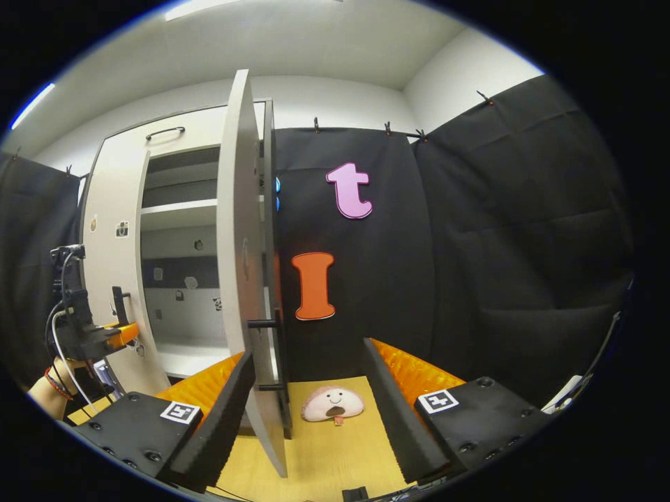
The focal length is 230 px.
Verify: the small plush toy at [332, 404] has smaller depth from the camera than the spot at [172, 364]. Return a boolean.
False
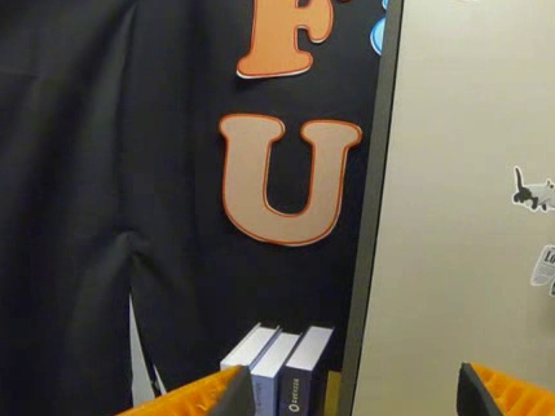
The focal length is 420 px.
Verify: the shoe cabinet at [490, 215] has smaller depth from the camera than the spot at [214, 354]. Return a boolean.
True
